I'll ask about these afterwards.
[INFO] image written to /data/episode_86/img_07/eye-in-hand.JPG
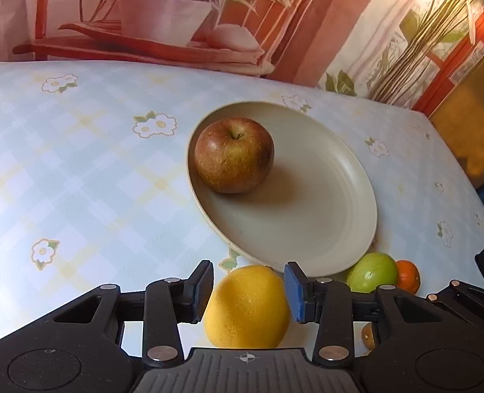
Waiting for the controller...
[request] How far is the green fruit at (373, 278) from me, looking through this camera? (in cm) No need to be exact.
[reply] 21 cm.
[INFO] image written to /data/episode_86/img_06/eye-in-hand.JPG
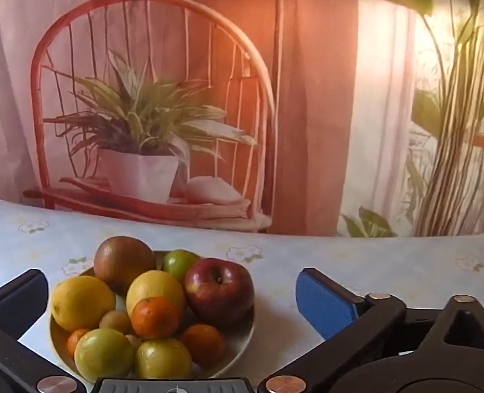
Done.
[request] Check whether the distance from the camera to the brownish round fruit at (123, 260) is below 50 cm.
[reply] Yes.
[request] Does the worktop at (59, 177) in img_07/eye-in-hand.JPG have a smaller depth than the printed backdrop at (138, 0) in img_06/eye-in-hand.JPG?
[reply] Yes.
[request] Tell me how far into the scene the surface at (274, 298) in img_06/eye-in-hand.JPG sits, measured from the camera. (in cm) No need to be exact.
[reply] 42 cm.
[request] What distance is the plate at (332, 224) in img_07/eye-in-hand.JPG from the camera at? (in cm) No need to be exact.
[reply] 26 cm.
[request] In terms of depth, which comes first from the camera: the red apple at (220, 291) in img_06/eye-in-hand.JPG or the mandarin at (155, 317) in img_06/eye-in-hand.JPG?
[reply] The mandarin.
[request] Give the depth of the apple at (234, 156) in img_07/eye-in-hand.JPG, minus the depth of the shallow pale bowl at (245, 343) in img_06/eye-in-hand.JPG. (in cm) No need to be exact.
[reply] -12 cm.
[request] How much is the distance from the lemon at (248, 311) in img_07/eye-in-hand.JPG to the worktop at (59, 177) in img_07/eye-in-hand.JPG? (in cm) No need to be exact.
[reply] 18 cm.
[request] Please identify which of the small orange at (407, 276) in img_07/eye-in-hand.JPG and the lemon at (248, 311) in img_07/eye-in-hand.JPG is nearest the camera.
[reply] The lemon.
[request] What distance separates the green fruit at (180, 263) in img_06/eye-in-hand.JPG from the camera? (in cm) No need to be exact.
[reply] 40 cm.
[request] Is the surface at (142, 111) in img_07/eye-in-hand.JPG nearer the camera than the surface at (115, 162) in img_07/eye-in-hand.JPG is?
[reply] No.
